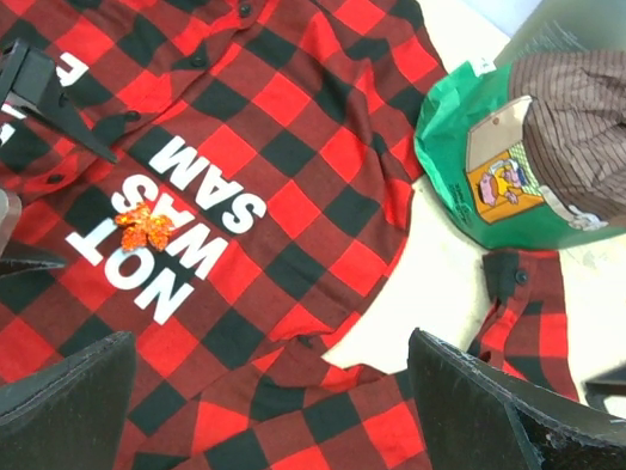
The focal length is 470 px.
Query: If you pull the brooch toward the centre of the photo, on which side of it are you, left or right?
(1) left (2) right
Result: 2
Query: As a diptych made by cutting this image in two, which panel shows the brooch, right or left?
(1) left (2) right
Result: 1
